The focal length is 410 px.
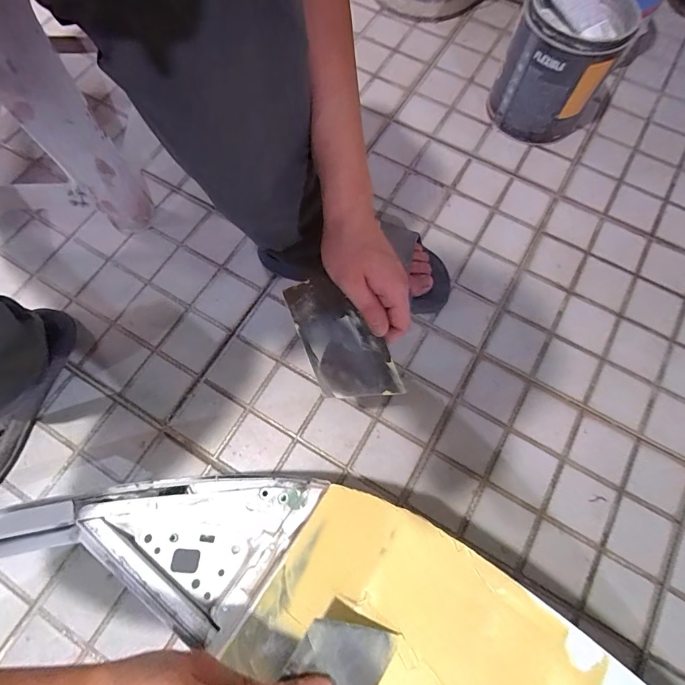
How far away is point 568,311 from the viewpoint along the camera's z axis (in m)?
0.591

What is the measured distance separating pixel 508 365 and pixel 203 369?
0.417 m

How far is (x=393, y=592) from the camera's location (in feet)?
1.053

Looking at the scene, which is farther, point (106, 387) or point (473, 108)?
point (473, 108)

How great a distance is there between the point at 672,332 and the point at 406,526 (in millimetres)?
518

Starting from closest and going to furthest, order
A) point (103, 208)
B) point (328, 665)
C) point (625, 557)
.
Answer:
point (328, 665) < point (625, 557) < point (103, 208)

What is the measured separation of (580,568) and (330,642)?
1.185ft

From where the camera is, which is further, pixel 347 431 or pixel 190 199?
pixel 190 199

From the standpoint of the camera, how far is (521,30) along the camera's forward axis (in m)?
0.595

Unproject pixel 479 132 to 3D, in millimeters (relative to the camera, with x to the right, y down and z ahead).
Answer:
(235, -359, 703)

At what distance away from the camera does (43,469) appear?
0.514 metres

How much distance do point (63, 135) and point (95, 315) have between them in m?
0.228

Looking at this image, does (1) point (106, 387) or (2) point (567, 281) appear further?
(2) point (567, 281)

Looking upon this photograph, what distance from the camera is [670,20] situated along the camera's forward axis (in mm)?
848

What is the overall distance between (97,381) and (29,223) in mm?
301

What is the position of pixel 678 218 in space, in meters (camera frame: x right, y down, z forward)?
(0.568, -0.209, 0.694)

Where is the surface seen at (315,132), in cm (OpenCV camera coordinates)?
(-2.4, -18.4, 35.9)

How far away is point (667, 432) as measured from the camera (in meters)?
0.549

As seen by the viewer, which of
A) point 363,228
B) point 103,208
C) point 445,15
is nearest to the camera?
point 363,228

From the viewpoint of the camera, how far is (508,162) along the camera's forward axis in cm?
68.3

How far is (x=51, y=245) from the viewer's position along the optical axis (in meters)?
0.627

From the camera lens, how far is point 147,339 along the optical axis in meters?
0.570

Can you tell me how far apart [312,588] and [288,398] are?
0.250 metres
